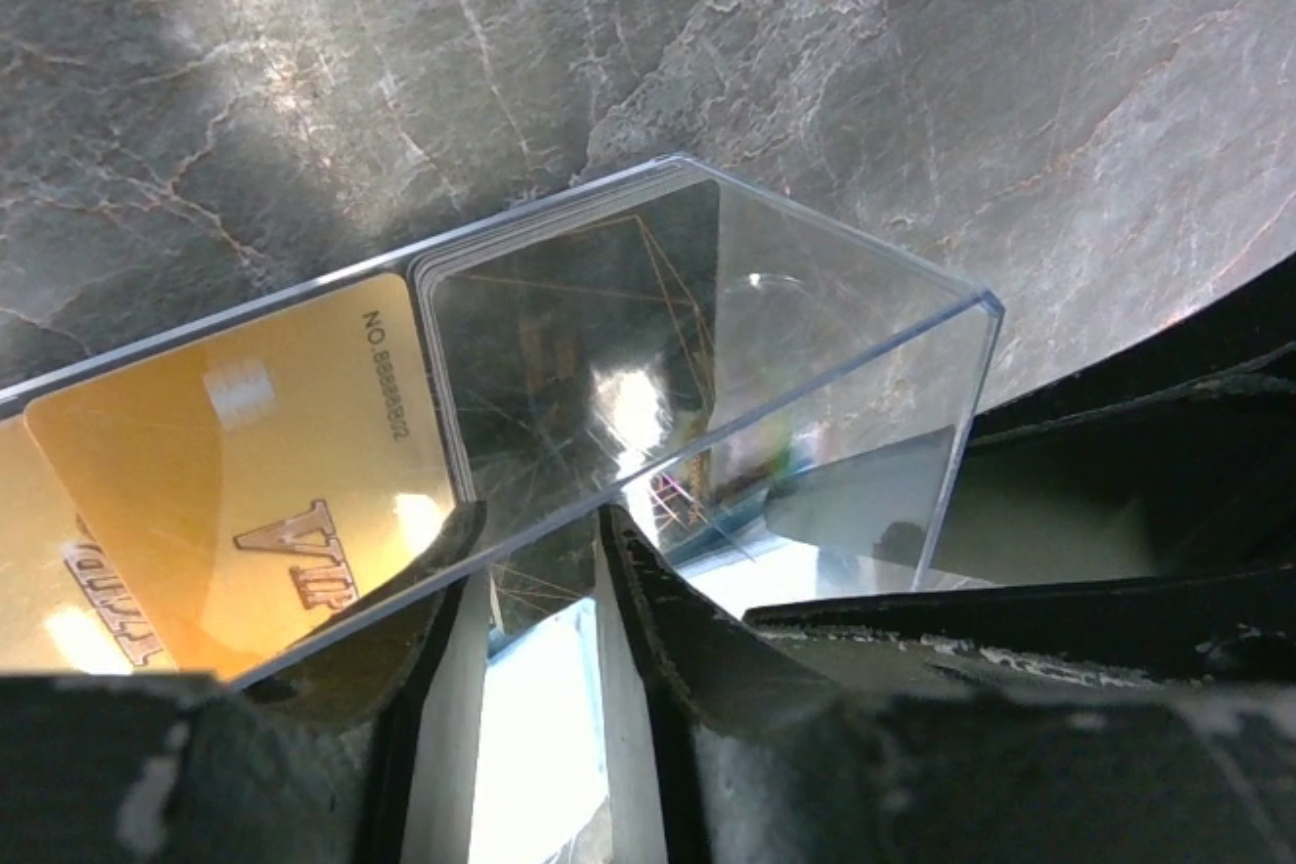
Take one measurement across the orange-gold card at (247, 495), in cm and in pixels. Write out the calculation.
Actual span ≈ 5.2 cm
Endpoints: (106, 548), (434, 426)
Apparent span = sqrt((434 - 106)^2 + (548 - 426)^2) = 350 px
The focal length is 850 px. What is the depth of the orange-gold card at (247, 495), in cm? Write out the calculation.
Distance = focal length * actual span / apparent span = 850 * 5.2 / 350 = 12.6 cm
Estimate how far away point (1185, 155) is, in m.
0.247
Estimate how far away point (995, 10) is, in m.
0.171
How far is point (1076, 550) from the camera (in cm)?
15.1
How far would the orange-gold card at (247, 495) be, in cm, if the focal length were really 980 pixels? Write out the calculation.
Distance = focal length * actual span / apparent span = 980 * 5.2 / 350 = 14.6 cm
